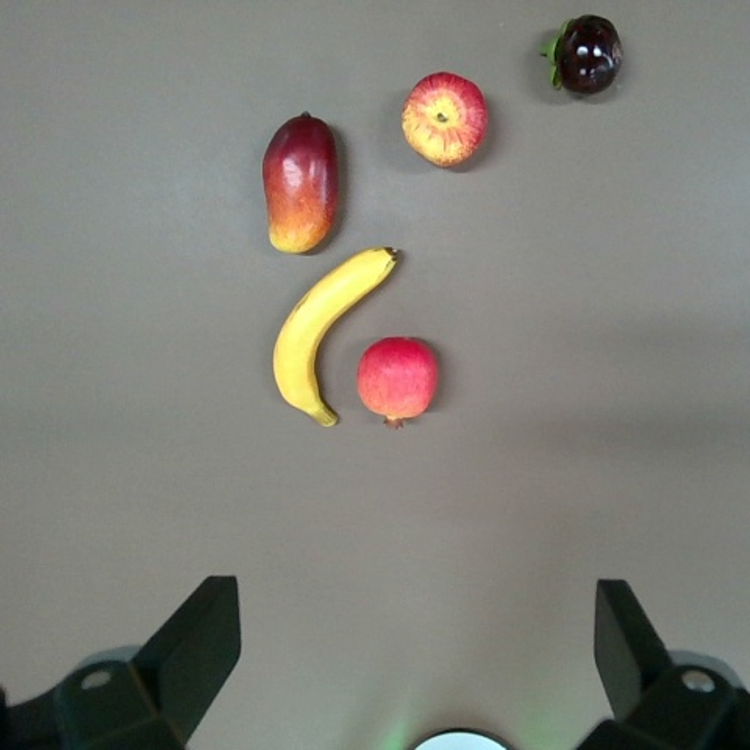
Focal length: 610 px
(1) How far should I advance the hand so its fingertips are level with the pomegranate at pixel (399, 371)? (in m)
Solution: 0.393 m
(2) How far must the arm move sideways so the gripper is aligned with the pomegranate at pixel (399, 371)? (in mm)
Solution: Left by 41 mm
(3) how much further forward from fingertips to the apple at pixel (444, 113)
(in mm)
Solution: 369 mm
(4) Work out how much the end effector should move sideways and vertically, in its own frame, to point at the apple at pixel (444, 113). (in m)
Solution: Right by 0.001 m, up by 0.257 m
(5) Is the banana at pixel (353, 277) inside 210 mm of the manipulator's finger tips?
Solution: Nope
